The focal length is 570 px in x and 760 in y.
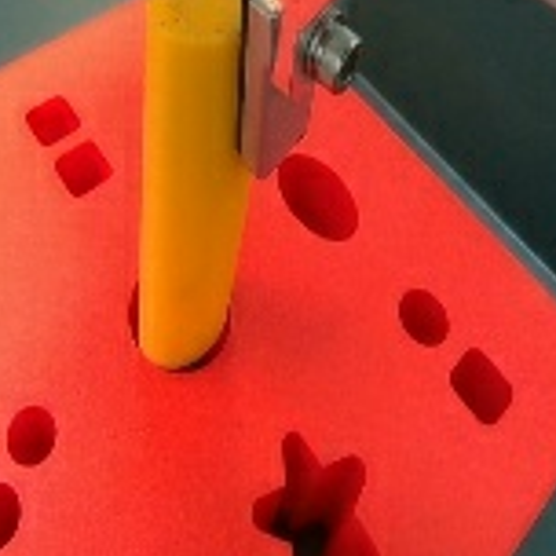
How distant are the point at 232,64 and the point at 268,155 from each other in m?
0.020

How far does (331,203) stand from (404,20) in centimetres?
11.5

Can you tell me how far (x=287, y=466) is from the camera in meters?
0.196

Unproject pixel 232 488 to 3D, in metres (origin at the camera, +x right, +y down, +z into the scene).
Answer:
(-0.014, 0.047, 0.176)

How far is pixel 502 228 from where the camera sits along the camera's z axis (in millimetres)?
310

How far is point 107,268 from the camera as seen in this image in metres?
0.200

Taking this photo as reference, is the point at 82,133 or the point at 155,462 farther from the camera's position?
the point at 82,133

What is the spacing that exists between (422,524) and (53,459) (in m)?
0.112

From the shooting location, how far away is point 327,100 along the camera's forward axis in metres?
0.257

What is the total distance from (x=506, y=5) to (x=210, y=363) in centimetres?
19.5

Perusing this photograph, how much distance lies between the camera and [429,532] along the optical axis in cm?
18.3

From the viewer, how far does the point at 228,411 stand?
0.611 ft

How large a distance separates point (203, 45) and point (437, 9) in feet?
0.720

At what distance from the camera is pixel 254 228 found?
219mm

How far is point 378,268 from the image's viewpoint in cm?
22.1

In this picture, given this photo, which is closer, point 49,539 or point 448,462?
point 49,539

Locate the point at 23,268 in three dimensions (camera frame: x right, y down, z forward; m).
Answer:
(-0.090, -0.002, 0.193)

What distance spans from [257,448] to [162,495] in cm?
3.1

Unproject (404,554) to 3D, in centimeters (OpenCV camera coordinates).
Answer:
(3.6, 6.0, 17.8)

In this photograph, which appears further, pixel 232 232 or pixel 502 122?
pixel 502 122

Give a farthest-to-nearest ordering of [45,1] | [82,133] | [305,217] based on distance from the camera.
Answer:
[45,1] > [305,217] > [82,133]

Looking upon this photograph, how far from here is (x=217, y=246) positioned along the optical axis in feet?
0.508

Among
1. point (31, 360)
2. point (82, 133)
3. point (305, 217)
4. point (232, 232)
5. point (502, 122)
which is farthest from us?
point (502, 122)
